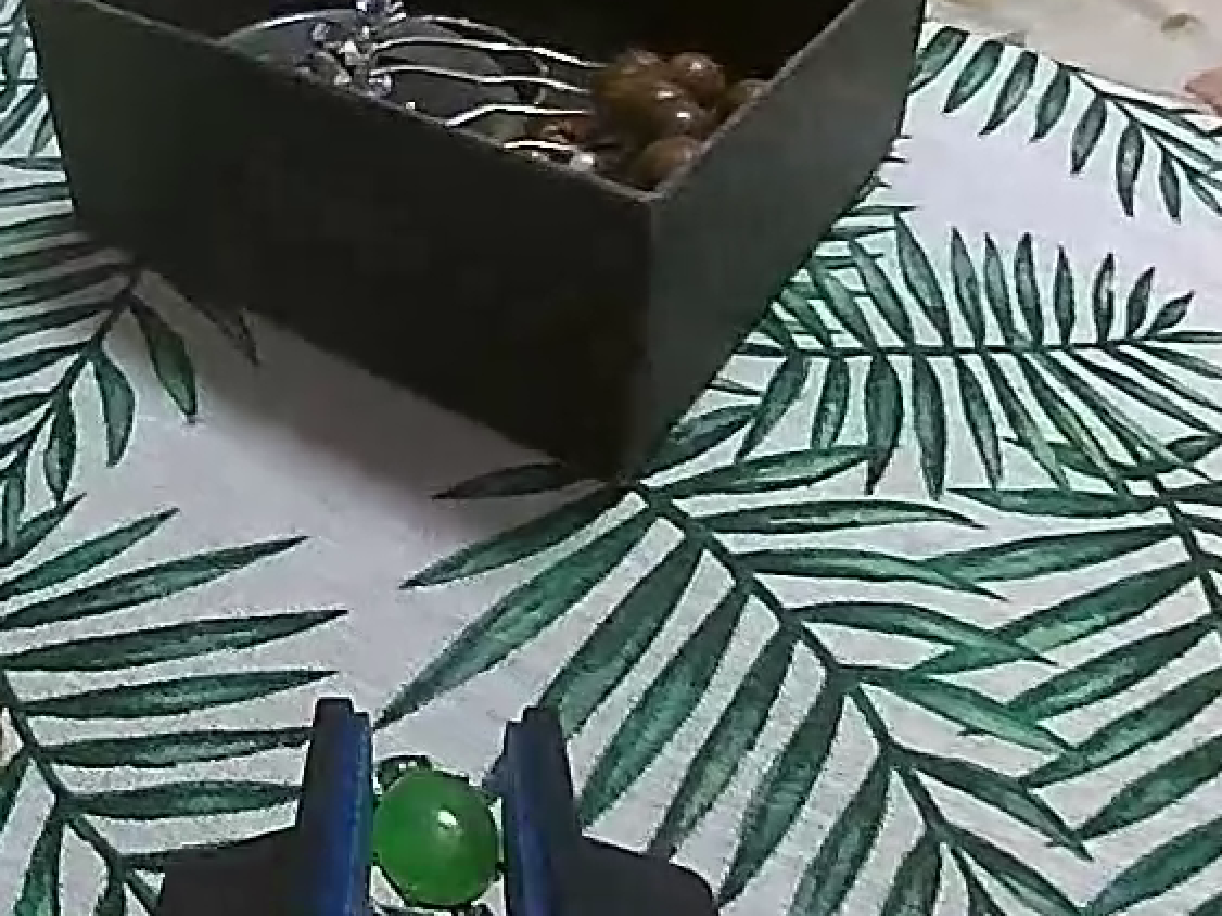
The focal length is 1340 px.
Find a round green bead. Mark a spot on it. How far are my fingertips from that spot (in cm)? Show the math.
Where the fingertips would meet: at (446, 790), depth ≈ 12.9 cm
Round green bead: at (437, 841), depth ≈ 11.3 cm
Forward = object depth − fingertip depth = 11.3 − 12.9 = -1.6 cm
Right of the fingertips ≈ -0.1 cm
Down from the fingertips ≈ 0.0 cm
Total distance = √(forward² + right² + down²) = √((-1.6)² + (-0.1)² + 0.0²) = 1.6 cm
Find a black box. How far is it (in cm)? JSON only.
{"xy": [556, 302], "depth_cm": 19.3}
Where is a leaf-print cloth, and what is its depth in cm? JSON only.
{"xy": [1207, 617], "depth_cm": 18.8}
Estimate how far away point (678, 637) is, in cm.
19.2
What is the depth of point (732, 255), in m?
0.209
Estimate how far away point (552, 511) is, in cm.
21.1
